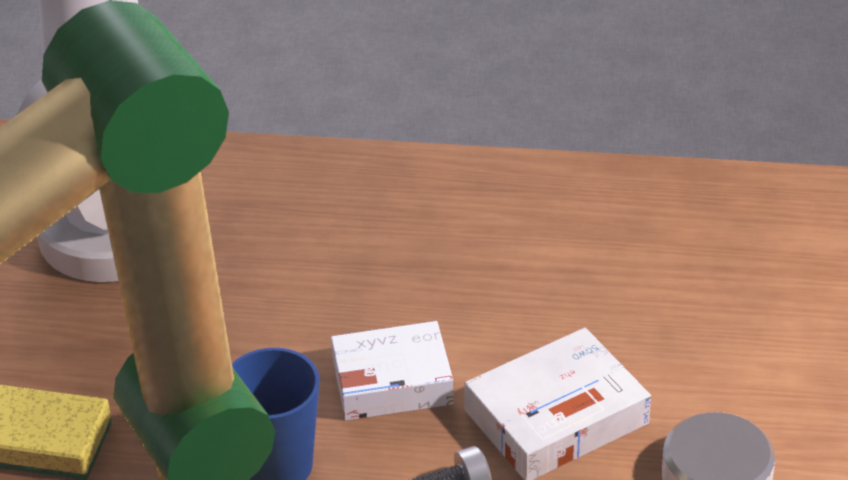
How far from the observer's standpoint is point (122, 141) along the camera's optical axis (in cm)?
108.0

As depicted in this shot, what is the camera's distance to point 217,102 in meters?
1.100

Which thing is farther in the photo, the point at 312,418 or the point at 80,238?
the point at 80,238

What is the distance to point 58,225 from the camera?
1.672 metres

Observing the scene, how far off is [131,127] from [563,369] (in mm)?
555

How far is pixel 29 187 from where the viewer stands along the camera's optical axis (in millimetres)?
1062

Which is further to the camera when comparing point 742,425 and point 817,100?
point 817,100

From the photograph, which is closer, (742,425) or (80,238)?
(742,425)

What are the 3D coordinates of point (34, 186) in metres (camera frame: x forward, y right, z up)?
(1.064, -0.218, 0.030)

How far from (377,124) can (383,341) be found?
5.005 feet

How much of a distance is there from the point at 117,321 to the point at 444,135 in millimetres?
1458

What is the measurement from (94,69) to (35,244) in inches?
25.49

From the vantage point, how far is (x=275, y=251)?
1692 mm

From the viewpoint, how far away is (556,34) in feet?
10.614

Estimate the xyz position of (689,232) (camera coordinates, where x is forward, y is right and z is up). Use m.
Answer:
(1.697, 0.237, 0.007)

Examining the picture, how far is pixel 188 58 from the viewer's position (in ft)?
3.631

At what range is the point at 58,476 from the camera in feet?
4.920

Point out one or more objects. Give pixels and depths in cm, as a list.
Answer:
- cup [281, 393]: 148.9 cm
